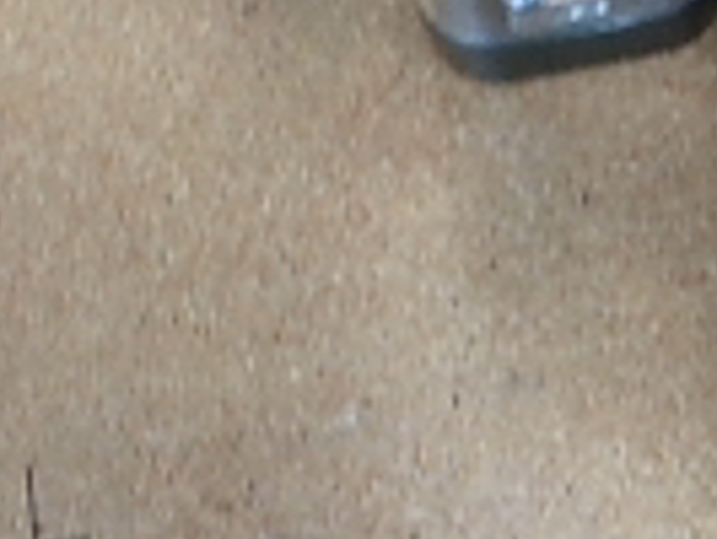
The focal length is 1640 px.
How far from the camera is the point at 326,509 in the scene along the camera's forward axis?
40.3cm

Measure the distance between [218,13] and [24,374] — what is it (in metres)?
0.10

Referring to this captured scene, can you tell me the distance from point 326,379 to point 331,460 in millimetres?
20

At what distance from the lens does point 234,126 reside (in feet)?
1.40

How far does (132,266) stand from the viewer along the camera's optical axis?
1.393 ft

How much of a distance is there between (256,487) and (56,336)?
6.4cm

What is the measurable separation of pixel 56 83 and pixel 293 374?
0.10m

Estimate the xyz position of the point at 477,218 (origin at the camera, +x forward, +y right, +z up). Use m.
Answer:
(0.412, 0.030, 0.013)

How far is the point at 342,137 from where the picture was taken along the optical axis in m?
0.42

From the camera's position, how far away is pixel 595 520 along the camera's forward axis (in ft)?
1.28

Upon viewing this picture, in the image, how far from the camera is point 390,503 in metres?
0.40

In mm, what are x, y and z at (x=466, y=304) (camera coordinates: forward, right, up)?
(408, 27, -9)

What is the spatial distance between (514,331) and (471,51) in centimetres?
7.0

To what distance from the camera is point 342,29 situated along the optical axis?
428 millimetres

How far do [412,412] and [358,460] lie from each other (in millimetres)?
18

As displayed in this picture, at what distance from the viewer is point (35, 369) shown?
42.3 cm

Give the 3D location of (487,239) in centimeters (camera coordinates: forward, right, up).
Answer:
(41.0, 3.2, 0.7)

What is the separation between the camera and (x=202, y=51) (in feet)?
1.42
